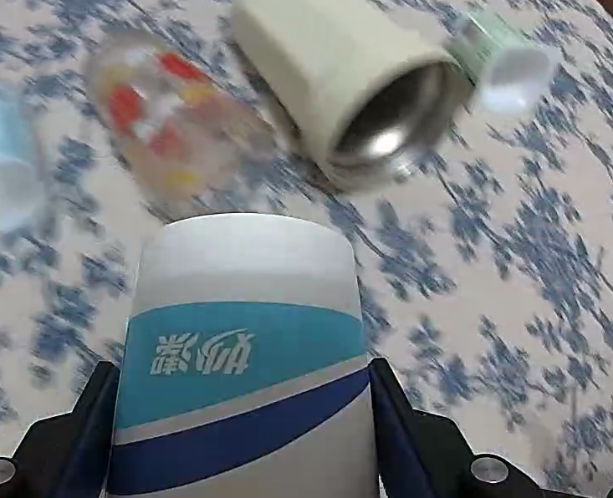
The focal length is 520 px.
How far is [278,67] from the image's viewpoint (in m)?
0.26

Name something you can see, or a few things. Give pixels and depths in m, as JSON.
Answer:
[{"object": "paper cup", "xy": [242, 426], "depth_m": 0.087}]

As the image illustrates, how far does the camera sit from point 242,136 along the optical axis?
294 millimetres

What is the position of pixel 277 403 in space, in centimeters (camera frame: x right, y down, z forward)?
(-0.5, 2.8, 9.0)

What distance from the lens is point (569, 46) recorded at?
1.401 ft

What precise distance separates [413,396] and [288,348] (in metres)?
0.17

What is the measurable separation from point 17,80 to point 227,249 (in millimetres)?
281

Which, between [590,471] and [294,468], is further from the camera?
[590,471]

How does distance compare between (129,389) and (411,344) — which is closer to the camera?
(129,389)

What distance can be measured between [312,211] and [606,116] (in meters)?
0.30

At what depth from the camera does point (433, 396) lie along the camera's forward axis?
9.55 inches

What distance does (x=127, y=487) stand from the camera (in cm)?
8.6

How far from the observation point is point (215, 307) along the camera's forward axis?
0.10 metres

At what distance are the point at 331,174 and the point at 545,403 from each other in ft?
0.56

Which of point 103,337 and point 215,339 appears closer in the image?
point 215,339

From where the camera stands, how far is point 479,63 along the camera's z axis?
12.68 inches

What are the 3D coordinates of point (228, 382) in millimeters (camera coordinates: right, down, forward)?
(-14, 24, 90)

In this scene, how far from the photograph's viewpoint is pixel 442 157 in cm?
31.8
